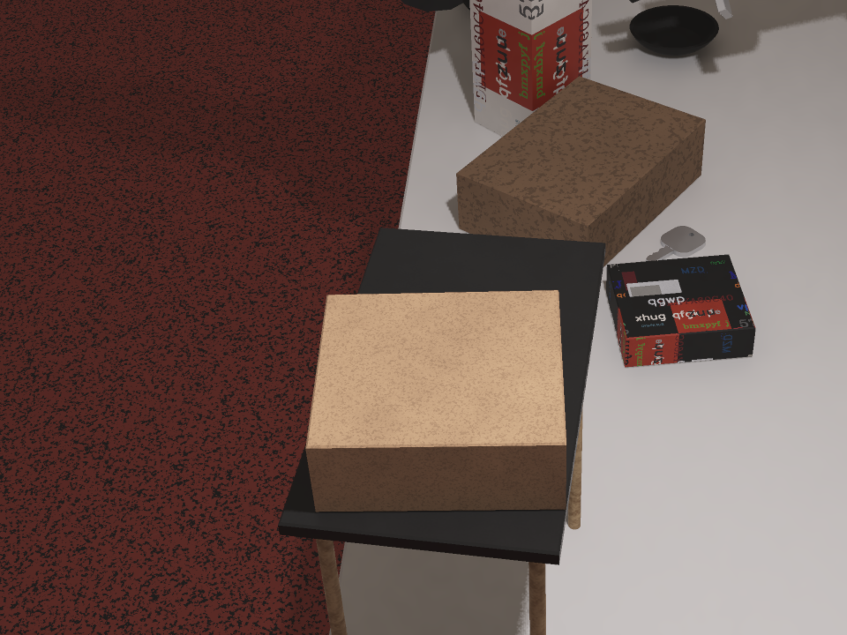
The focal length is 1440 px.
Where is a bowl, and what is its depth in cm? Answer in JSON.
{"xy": [674, 29], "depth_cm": 124.5}
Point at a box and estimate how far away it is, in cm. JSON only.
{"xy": [438, 403], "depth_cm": 58.3}
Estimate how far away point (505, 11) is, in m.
1.06
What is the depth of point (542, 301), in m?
0.63
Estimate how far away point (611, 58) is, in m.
1.22
